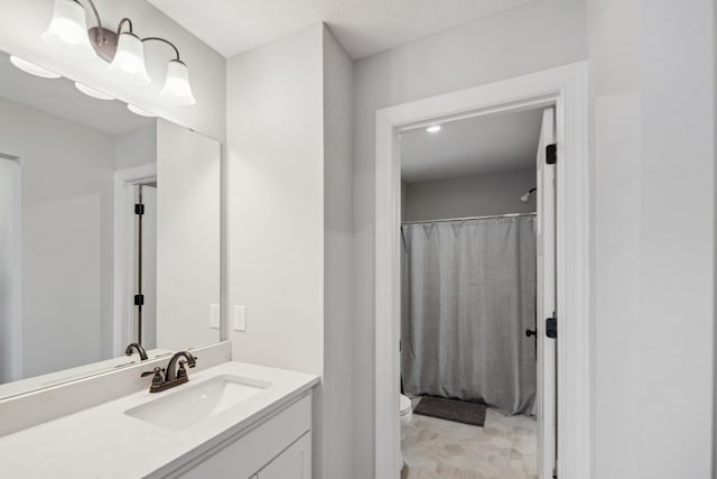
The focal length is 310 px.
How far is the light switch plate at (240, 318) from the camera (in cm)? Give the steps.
Endpoints: (239, 305), (239, 331)
Physical span ≈ 13.2 cm
Apparent span = 331 − 305 = 26 px
Depth = focal length × physical span / apparent span = 310 × 13.2 / 26 = 157.4 cm
